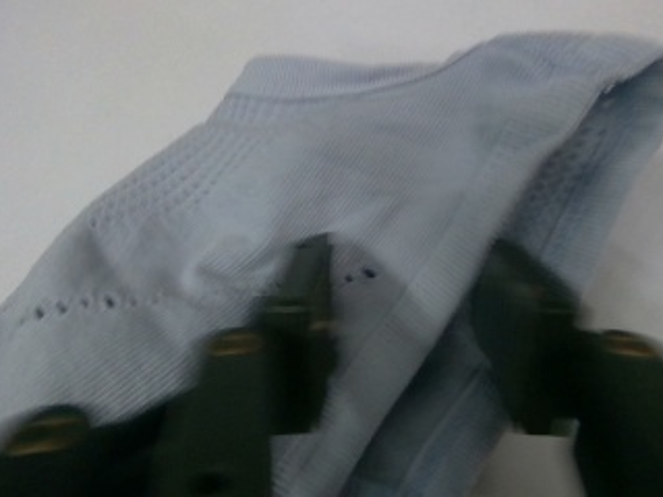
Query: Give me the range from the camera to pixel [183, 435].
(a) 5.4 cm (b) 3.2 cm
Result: (a)
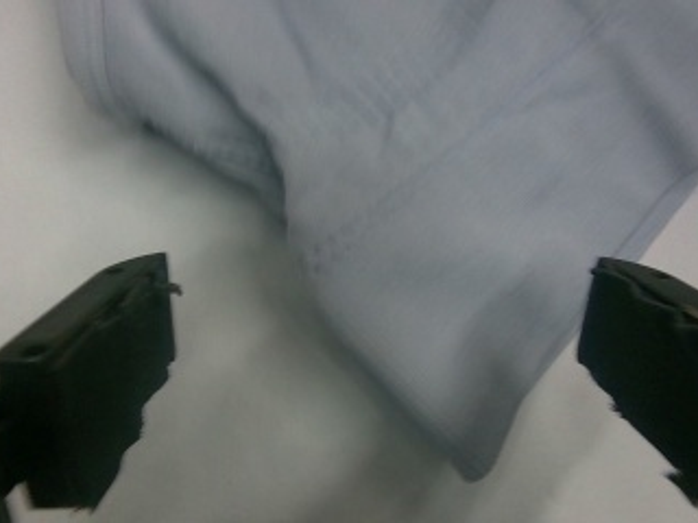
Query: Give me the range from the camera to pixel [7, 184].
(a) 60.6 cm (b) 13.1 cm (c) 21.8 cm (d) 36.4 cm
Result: (b)
